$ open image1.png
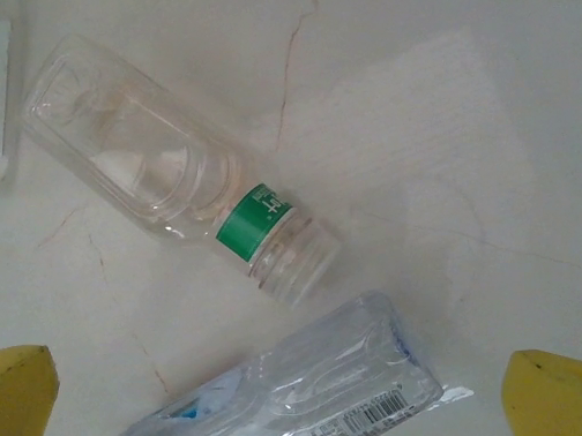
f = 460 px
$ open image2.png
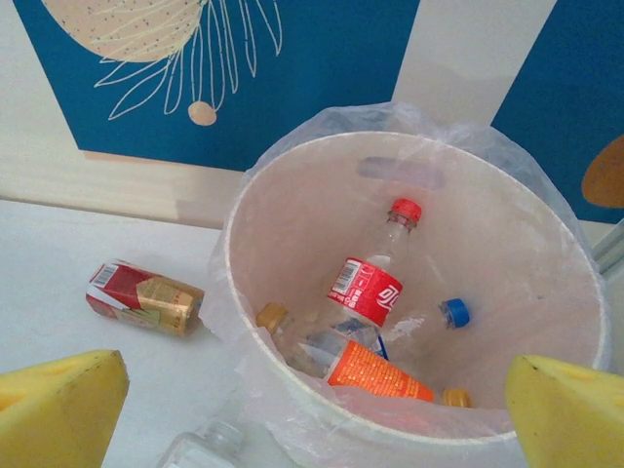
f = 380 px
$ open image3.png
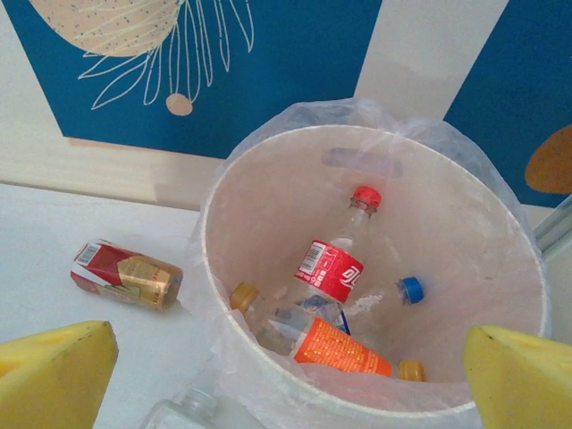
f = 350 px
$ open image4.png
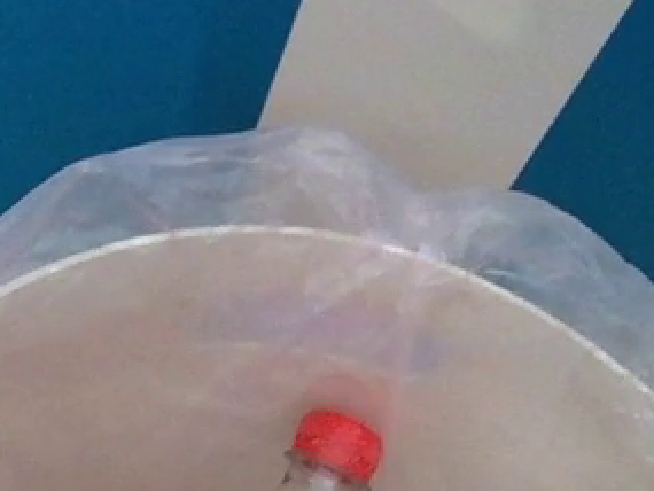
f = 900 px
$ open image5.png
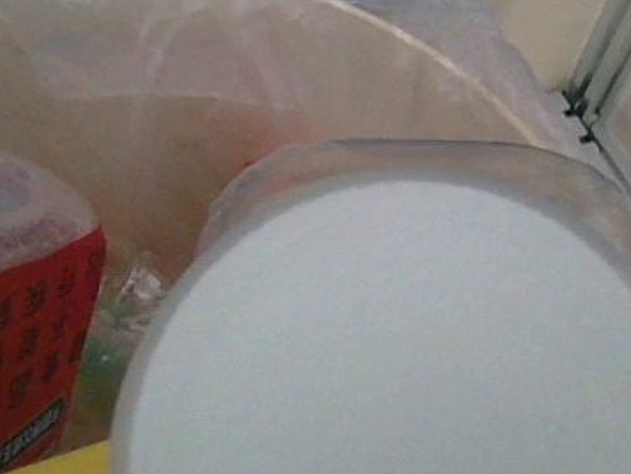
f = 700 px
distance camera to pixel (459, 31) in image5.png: 18.8 centimetres
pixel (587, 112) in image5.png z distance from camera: 58.5 centimetres
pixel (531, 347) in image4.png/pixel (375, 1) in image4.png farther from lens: pixel (375, 1) in image4.png
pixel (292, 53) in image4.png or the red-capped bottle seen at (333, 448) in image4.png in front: the red-capped bottle seen at (333, 448) in image4.png
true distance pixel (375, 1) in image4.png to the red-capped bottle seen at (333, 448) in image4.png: 16.3 centimetres
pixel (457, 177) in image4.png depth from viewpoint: 41.2 centimetres
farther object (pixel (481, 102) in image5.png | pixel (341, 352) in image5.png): pixel (481, 102) in image5.png
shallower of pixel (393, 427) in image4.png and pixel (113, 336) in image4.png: pixel (113, 336) in image4.png
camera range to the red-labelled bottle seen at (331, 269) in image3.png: 34.9 centimetres
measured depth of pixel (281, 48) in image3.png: 40.7 centimetres
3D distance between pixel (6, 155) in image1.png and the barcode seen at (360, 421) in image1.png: 24.5 centimetres
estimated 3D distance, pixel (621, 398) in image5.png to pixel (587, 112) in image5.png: 58.8 centimetres
